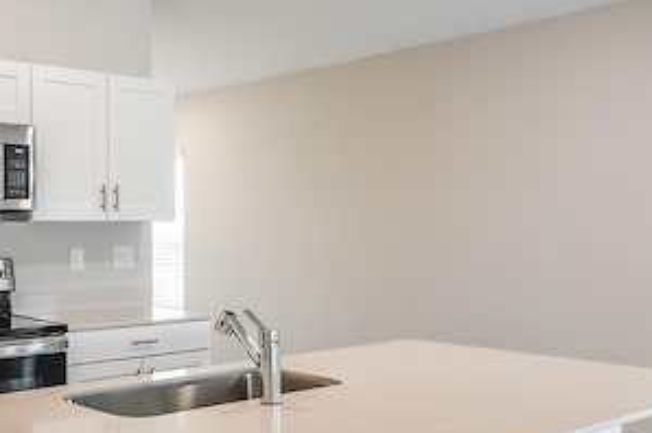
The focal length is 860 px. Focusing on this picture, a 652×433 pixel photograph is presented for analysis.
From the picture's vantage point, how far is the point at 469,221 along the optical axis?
4.84 m

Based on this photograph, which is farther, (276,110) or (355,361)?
(276,110)

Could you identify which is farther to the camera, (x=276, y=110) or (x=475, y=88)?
(x=276, y=110)

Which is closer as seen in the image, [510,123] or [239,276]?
[510,123]

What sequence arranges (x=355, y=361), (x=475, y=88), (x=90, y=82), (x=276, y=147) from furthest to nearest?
(x=276, y=147) → (x=475, y=88) → (x=90, y=82) → (x=355, y=361)

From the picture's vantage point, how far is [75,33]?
4.25 meters

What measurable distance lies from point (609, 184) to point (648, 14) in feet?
2.60

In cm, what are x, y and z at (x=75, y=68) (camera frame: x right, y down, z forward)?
(-124, -73, 415)

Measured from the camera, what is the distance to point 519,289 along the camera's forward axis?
4609 mm

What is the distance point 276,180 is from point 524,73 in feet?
6.87

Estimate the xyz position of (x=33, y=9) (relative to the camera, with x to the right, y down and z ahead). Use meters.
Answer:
(-1.43, -1.01, 4.08)

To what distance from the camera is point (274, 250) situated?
6.12m

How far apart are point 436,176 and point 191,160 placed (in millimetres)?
2531

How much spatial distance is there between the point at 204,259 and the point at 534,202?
300 cm

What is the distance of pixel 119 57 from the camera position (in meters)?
4.44

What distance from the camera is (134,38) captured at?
448 centimetres

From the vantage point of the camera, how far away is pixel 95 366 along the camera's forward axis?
12.3 ft

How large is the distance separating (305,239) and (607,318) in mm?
2207

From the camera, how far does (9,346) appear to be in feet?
10.9

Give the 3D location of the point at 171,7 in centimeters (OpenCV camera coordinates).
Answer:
(-87, -118, 478)

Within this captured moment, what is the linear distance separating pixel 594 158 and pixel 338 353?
1.96 metres

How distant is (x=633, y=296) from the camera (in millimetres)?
4166

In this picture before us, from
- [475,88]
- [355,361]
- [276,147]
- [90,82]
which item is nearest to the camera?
[355,361]
